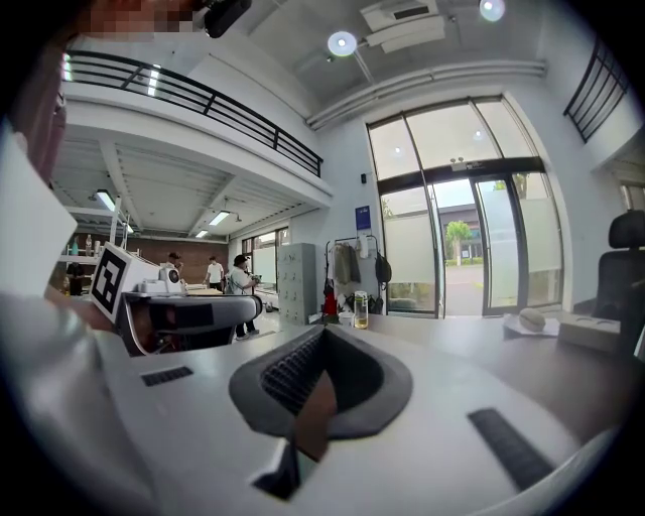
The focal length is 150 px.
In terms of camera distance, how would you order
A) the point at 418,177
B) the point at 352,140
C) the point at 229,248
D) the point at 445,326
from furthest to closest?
the point at 229,248 > the point at 352,140 > the point at 418,177 > the point at 445,326

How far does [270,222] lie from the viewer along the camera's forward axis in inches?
173.46

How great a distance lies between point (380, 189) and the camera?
2.866 meters

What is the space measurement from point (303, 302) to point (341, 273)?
1.143 meters

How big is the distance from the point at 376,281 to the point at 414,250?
3.007 feet

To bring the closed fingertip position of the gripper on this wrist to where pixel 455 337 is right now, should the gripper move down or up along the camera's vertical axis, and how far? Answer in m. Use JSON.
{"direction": "down", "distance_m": 0.293}

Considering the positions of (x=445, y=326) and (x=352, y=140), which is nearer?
(x=445, y=326)

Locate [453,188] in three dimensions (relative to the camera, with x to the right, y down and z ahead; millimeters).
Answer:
(2280, -1115, 2110)

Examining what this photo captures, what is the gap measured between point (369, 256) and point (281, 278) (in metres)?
2.123

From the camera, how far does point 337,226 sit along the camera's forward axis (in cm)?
315.0

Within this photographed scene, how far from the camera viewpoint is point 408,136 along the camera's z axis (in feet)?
8.167

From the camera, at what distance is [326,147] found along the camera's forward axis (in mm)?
3388

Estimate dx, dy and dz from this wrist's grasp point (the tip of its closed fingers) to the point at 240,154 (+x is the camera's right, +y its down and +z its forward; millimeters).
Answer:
(-1130, -1355, 1570)

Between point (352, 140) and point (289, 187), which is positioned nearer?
point (289, 187)

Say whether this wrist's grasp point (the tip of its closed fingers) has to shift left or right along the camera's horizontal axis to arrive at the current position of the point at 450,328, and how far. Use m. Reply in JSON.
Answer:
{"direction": "right", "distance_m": 0.584}

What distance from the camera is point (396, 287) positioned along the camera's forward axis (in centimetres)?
269.8

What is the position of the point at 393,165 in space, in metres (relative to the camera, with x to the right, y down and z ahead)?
(1.414, -1.771, 2.732)

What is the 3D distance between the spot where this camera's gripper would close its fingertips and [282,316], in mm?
3832

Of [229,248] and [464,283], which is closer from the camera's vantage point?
[464,283]

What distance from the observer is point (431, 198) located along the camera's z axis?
2.326m

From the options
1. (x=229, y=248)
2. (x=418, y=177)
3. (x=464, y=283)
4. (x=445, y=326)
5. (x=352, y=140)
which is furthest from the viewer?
(x=229, y=248)

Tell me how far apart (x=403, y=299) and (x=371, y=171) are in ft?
8.422

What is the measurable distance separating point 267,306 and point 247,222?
9.315 feet

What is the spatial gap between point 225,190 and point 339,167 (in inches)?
94.36

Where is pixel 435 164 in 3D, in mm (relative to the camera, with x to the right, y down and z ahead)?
(2064, -1617, 2220)

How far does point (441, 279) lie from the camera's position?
2195mm

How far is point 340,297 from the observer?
2632 mm
